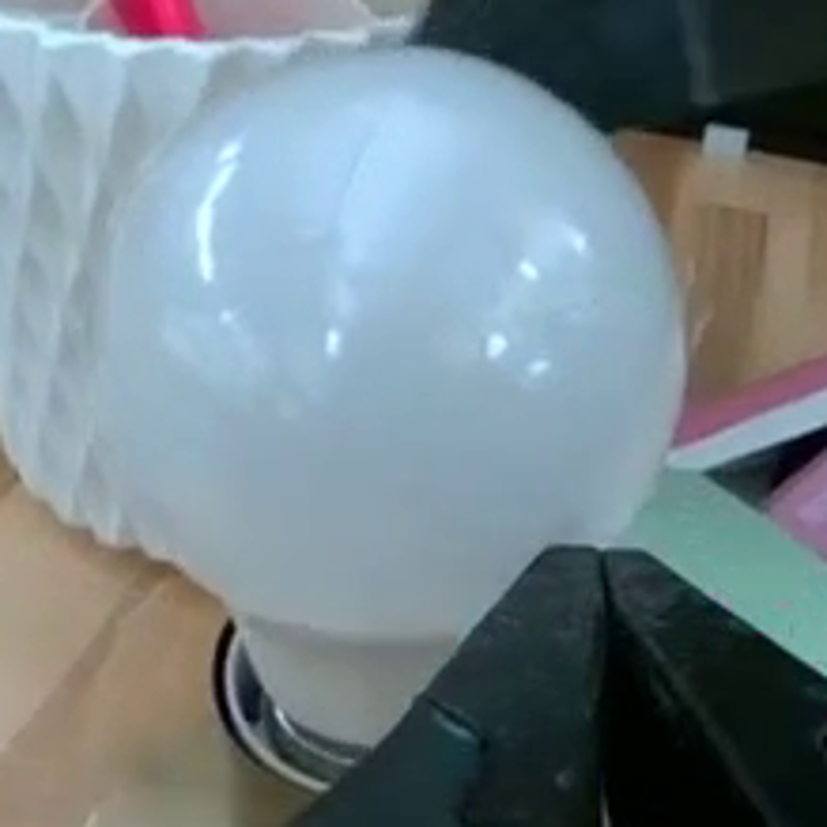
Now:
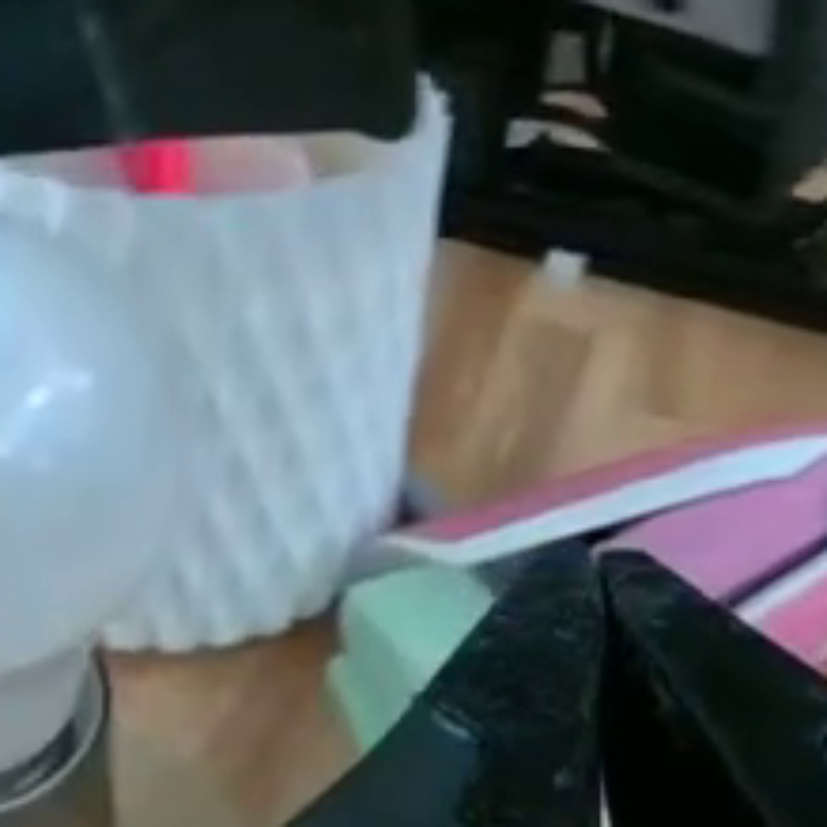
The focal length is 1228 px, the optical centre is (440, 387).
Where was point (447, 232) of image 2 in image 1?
[600, 114]
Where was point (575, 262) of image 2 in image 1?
[736, 138]
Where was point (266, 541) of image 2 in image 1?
hidden
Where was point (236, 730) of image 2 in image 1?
hidden
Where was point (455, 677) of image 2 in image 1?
on the gripper
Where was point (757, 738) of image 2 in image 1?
on the gripper
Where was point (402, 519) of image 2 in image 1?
hidden
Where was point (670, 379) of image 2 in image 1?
out of view
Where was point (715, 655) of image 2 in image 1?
on the gripper
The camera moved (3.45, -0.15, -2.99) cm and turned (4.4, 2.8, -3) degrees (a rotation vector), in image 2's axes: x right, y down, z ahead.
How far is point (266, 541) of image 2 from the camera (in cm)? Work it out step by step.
Match in image 1: hidden, so can't triangulate
Depth by eye ~ 28.0 cm
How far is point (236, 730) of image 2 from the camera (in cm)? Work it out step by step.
Match in image 1: hidden, so can't triangulate
Depth by eye ~ 27.3 cm
